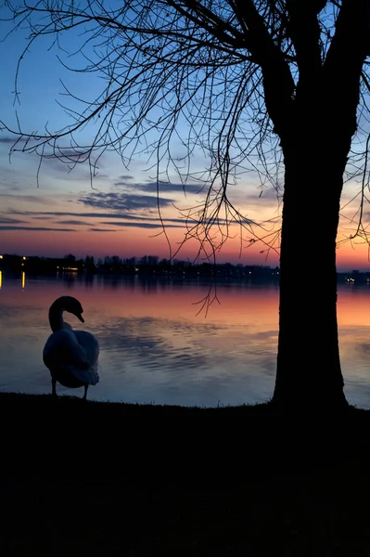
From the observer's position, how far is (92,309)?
35.5m

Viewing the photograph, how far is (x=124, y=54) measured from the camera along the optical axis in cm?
632

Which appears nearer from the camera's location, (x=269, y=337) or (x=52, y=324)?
(x=52, y=324)

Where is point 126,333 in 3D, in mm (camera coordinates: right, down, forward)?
(-2623, 2477, 24656)

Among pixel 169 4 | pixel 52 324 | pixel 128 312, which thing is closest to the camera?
pixel 169 4

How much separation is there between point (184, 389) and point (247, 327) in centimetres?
1530

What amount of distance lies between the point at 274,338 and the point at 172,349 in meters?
6.76

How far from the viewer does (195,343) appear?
22.8 meters

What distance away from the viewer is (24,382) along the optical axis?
14719 mm

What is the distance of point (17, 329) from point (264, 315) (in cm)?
1789

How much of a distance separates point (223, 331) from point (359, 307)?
80.4ft

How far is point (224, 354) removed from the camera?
20.7m

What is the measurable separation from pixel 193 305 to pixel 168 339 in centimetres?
1727

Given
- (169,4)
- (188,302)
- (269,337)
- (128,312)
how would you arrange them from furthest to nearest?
(188,302)
(128,312)
(269,337)
(169,4)

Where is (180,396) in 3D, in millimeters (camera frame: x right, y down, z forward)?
(-117, 2974, 13812)

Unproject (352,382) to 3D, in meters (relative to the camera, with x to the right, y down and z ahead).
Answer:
(4.85, 3.01, 15.85)

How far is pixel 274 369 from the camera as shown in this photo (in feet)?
59.8

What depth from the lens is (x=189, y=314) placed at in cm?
3512

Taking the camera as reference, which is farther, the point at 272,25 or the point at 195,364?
the point at 195,364

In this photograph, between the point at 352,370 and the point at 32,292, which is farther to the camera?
the point at 32,292

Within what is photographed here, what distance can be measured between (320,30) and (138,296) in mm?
46240

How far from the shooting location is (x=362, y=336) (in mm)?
26609

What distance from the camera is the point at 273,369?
18.2m
